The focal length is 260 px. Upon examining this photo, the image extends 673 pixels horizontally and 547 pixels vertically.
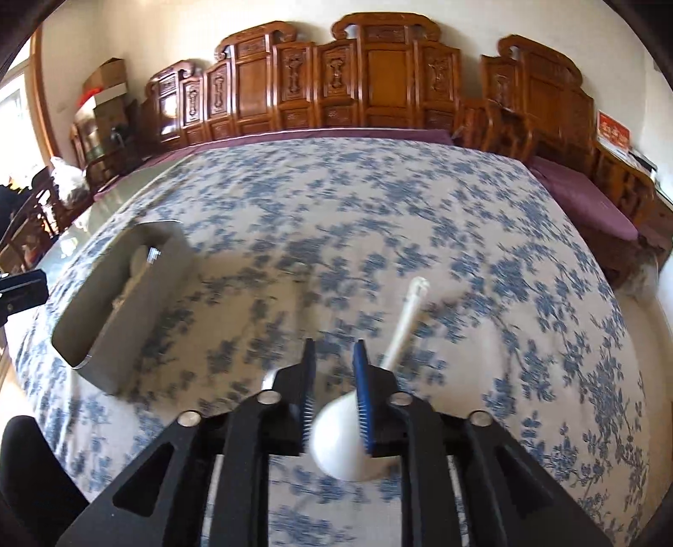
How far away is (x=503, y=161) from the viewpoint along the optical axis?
1.629 ft

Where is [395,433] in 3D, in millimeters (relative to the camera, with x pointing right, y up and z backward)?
(18, -48, -67)

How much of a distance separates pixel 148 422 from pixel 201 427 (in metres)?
0.171

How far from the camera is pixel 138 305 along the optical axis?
0.199m

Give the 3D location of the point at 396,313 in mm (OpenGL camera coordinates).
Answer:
(52, -35, -220)

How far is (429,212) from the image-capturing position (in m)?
0.332

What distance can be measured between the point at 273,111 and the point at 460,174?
114.5 cm

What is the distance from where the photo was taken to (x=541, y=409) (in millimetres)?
137

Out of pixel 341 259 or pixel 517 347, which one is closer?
pixel 517 347

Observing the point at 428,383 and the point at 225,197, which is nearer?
the point at 428,383

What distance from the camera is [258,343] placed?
0.208 meters

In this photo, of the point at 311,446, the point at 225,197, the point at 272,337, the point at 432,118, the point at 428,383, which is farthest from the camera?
the point at 432,118

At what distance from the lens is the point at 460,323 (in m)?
0.207

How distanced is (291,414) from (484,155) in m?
0.670

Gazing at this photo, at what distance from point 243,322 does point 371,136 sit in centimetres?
99.4

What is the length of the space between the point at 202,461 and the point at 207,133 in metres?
1.731

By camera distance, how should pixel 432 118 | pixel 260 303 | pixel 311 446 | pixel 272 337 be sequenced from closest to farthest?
pixel 311 446 → pixel 272 337 → pixel 260 303 → pixel 432 118

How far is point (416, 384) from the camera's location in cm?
17.3

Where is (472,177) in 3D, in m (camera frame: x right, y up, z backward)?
(0.255, 0.183, -0.419)

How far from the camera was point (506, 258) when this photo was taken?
0.260m

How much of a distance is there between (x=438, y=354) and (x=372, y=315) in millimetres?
66

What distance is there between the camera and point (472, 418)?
6.6cm

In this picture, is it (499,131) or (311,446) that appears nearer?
(311,446)
